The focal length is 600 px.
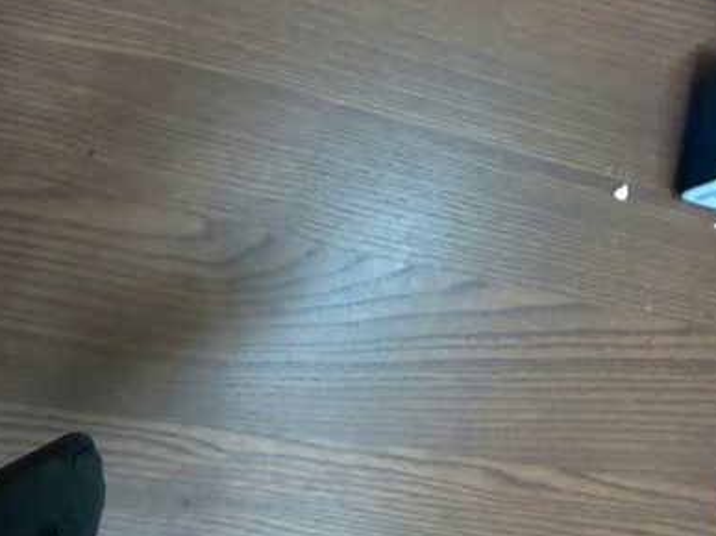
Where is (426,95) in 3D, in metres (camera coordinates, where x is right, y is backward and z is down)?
(0.046, -0.391, -0.114)

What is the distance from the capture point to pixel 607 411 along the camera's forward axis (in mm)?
428

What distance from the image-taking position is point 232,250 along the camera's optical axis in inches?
14.59

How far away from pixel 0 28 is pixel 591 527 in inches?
19.52

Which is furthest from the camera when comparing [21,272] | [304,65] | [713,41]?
[713,41]

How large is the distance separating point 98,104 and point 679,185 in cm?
39.9

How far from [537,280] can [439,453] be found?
0.137 metres

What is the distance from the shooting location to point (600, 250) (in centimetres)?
42.2

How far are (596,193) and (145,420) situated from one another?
334 millimetres

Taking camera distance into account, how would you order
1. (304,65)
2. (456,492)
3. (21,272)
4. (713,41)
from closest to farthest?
(21,272), (304,65), (456,492), (713,41)

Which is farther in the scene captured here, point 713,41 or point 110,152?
point 713,41

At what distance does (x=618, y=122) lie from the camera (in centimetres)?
42.1

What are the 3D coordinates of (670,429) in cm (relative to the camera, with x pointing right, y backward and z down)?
(23.8, -44.0, 12.4)

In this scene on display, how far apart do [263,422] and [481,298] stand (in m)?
0.163

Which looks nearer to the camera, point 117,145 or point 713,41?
point 117,145

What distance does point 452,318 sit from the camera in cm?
40.1

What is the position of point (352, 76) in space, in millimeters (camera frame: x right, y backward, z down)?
(-3, -381, -122)

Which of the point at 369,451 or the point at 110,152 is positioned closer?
the point at 110,152

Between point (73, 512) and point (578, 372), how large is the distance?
39.0 centimetres

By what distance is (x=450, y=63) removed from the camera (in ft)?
1.291

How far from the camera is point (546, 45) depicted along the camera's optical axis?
0.407 metres

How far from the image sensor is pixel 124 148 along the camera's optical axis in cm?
35.6

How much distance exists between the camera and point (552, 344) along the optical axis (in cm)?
41.7
